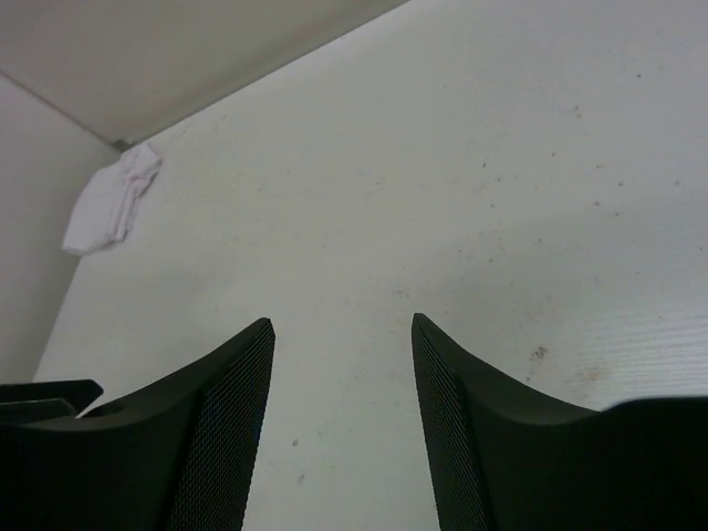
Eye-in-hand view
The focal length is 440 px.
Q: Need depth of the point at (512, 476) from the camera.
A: 5.5 centimetres
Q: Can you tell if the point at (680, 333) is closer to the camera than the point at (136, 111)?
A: yes
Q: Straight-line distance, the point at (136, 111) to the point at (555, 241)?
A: 75.7 centimetres
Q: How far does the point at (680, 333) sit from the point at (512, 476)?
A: 24.2 centimetres
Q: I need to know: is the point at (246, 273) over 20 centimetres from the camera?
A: yes
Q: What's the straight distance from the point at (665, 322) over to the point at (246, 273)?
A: 36.8 centimetres
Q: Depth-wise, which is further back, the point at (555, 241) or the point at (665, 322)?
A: the point at (555, 241)
